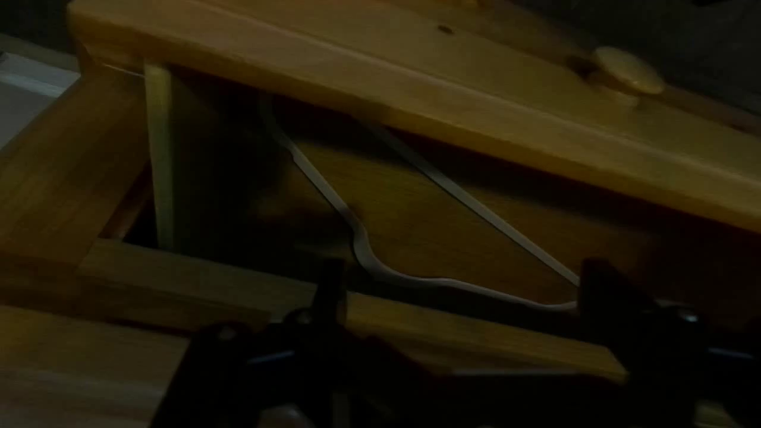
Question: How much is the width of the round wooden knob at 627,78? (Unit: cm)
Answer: 3.9 cm.

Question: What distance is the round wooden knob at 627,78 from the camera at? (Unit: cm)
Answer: 24.2 cm.

